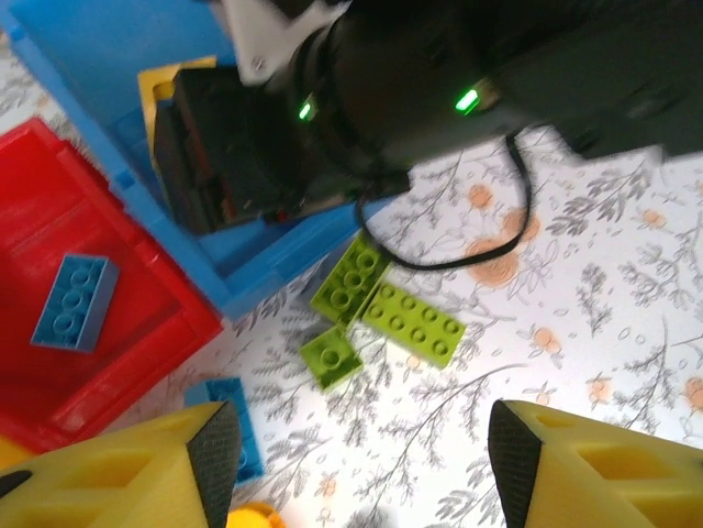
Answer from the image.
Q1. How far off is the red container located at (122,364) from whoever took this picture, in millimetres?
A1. 251 mm

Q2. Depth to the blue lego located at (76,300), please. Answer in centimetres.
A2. 29.3 cm

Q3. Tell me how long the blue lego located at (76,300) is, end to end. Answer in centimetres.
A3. 6.5 cm

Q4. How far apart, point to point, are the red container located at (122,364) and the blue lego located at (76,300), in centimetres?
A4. 7.8 cm

